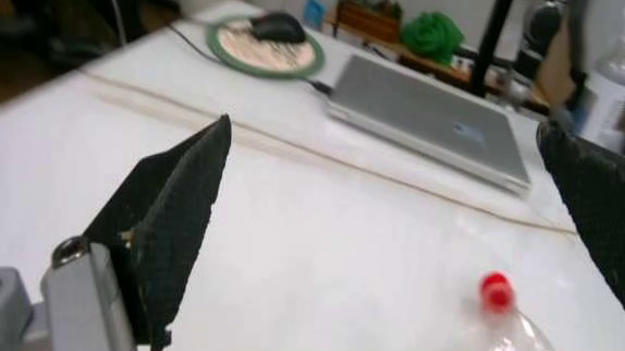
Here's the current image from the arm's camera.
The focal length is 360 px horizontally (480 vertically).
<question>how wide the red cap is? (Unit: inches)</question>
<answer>Just about 1.2 in.</answer>
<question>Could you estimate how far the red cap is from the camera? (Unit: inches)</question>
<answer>Maybe 13.0 in.</answer>
